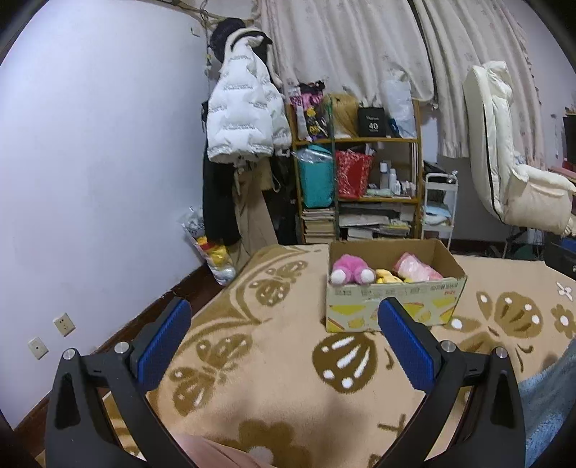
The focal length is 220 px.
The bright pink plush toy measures 5 cm across.
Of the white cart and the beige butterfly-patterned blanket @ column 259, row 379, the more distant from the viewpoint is the white cart.
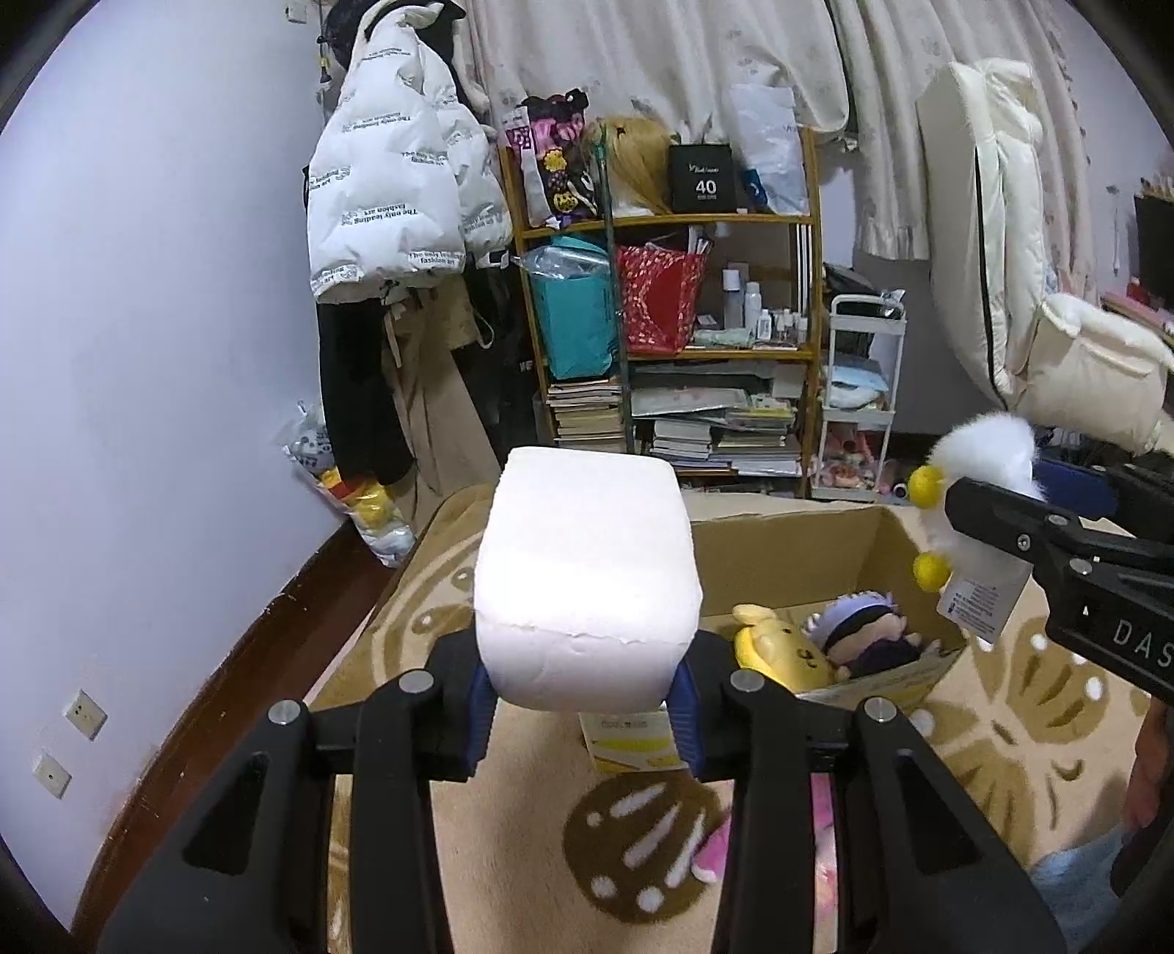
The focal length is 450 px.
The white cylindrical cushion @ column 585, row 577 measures 4 cm across.
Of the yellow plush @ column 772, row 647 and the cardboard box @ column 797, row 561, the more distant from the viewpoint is the cardboard box.
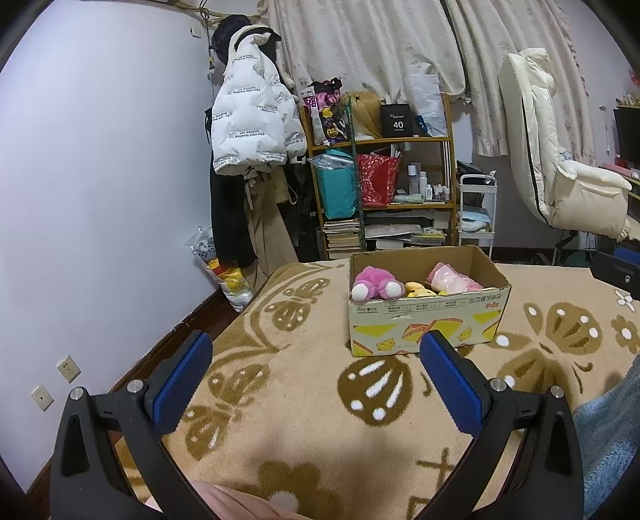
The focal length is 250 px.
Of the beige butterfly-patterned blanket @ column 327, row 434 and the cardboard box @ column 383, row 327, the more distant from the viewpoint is the cardboard box.
